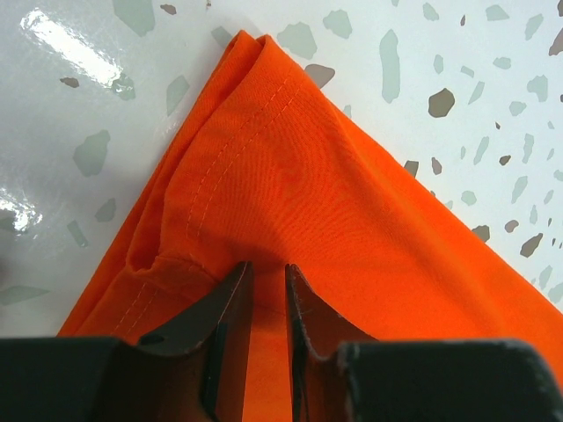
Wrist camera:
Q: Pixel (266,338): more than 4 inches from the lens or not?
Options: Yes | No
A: Yes
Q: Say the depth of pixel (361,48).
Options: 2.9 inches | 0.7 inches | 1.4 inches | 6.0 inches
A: 6.0 inches
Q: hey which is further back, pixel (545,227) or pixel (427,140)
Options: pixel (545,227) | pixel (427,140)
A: pixel (545,227)
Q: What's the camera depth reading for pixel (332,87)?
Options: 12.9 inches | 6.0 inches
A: 6.0 inches
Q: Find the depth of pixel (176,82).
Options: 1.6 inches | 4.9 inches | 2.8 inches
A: 4.9 inches
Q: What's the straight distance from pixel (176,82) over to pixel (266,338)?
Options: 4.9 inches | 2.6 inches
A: 4.9 inches
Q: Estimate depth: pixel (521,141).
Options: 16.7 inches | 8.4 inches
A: 8.4 inches
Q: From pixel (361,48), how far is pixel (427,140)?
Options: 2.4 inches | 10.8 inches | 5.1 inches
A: 2.4 inches
